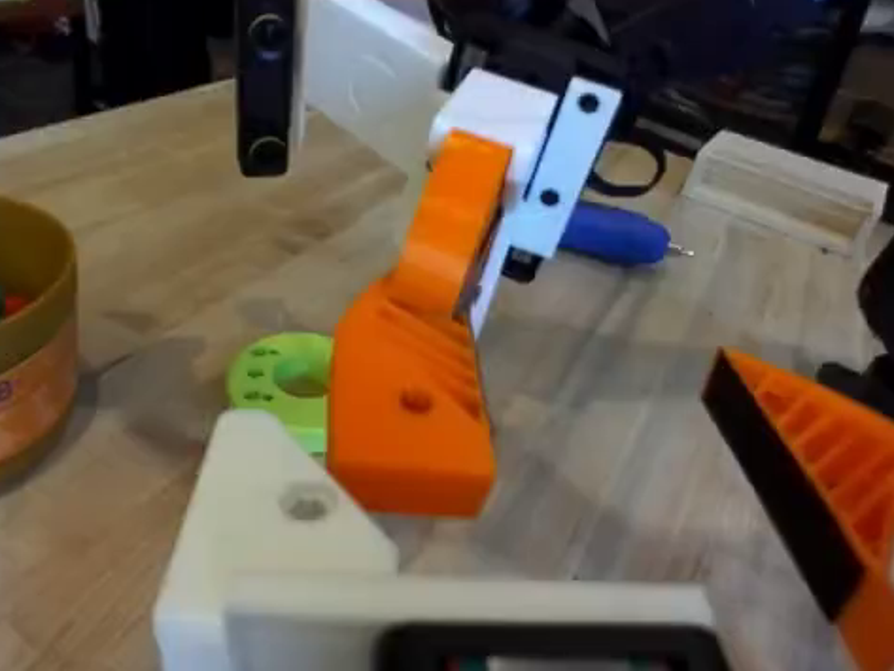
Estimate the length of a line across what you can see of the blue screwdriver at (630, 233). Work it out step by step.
True size: about 4.5 cm
Opposite edges: (620, 265), (637, 215)
Size in the image = sqrt((637 - 620)^2 + (265 - 215)^2) = 53 px
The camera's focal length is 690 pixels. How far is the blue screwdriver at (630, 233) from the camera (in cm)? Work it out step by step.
Distance from the camera = focal length * true size / size in the image = 690 * 4.5 / 53 = 58.6 cm
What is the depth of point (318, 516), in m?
0.105
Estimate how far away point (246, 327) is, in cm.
46.6
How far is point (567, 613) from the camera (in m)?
0.080
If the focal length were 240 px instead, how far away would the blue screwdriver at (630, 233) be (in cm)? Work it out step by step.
Distance from the camera = focal length * true size / size in the image = 240 * 4.5 / 53 = 20.4 cm
